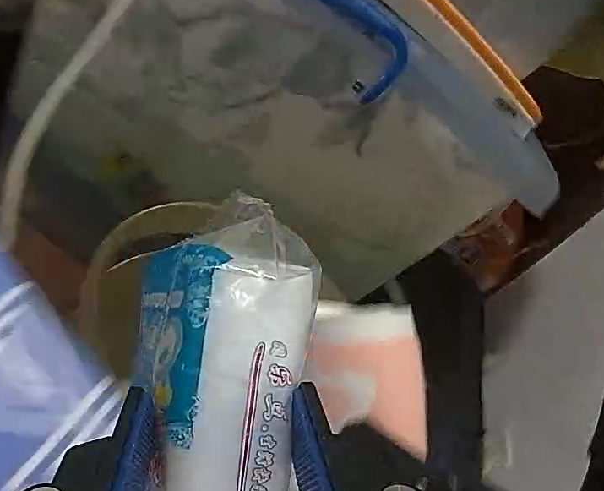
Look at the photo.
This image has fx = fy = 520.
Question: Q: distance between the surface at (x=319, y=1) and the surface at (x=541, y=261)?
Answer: 41.9 inches

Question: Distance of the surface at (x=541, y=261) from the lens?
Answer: 46.4 inches

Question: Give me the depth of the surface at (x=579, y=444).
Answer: 30.5 inches

